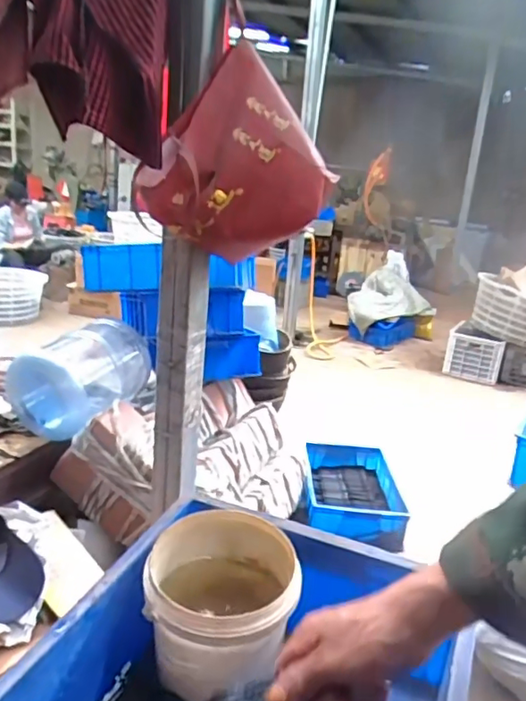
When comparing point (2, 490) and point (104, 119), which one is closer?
point (104, 119)

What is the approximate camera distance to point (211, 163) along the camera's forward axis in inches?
42.28

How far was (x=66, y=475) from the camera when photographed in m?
1.64

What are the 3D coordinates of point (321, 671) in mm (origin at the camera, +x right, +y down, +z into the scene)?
(43, 237, 412)

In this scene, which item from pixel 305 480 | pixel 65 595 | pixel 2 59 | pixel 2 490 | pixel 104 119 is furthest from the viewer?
pixel 305 480

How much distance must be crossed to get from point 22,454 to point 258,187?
1.04m

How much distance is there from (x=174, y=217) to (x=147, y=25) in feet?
1.11

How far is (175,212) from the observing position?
1.08 m

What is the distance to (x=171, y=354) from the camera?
4.166 feet

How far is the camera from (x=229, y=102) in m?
1.11

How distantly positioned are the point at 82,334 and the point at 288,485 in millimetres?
941

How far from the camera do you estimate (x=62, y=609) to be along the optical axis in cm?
129.2

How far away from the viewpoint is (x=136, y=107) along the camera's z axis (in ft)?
3.36

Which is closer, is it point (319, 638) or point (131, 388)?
point (319, 638)

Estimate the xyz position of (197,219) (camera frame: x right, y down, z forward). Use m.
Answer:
(-0.128, -0.256, 1.092)

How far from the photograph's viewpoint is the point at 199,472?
1657mm

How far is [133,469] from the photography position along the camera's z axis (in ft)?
5.03

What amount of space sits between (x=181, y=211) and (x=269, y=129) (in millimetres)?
231

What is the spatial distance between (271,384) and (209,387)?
622 mm

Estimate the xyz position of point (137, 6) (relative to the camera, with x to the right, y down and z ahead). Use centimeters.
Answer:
(-22.8, -62.1, 101.1)

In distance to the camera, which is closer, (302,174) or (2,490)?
(302,174)

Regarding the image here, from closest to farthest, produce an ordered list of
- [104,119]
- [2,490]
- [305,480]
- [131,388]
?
[104,119], [2,490], [131,388], [305,480]

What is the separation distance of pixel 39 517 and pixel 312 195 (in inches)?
40.97
